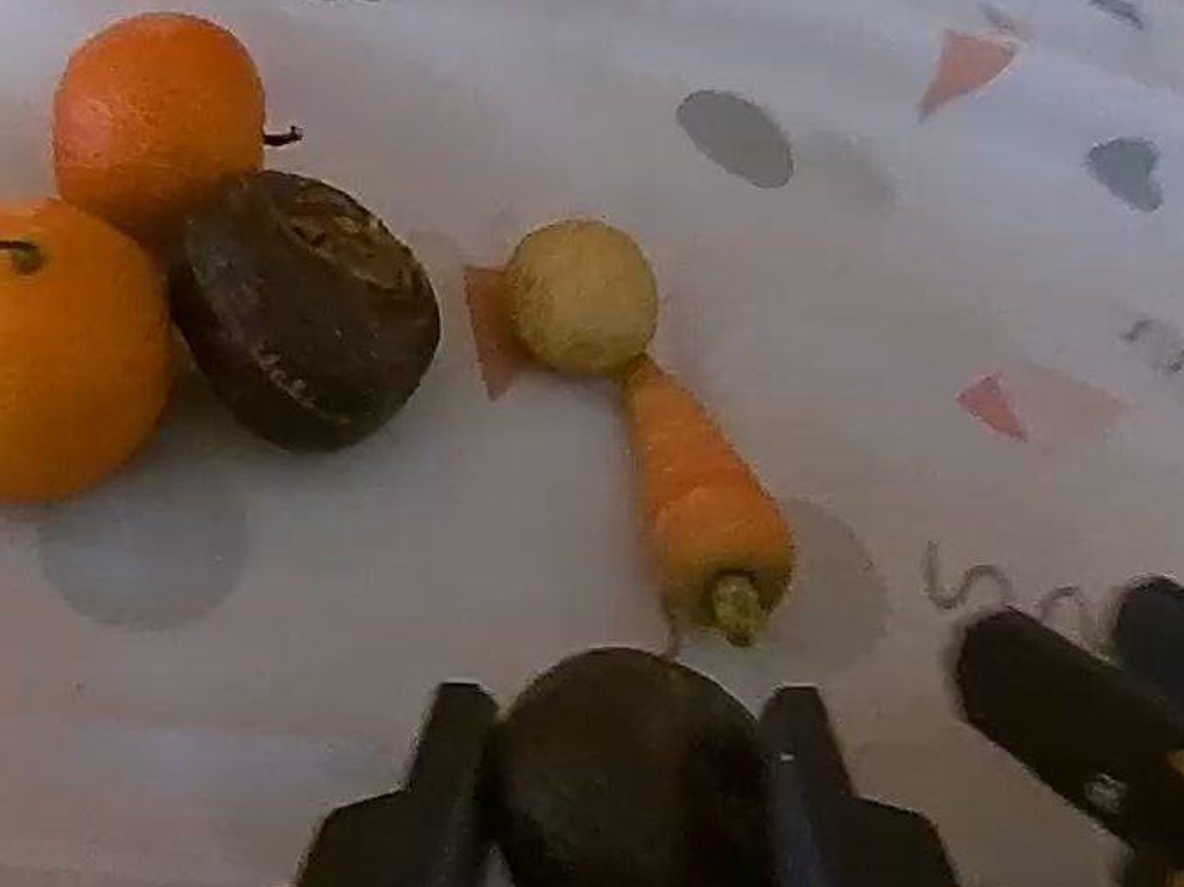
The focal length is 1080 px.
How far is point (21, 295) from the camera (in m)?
0.116
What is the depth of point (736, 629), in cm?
15.0
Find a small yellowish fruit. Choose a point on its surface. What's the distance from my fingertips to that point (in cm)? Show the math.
Where the fingertips would meet: pixel (618, 710), depth ≈ 13.1 cm
Small yellowish fruit: pixel (577, 280), depth ≈ 17.3 cm
Ahead = object depth - fingertip depth = 17.3 - 13.1 = 4.2 cm
Right of the fingertips ≈ -0.7 cm
Down from the fingertips ≈ -5.9 cm
Total distance = √(ahead² + right² + down²) = √(4.2² + (-0.7)² + (-5.9)²) = 7.3 cm
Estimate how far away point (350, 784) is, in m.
0.127
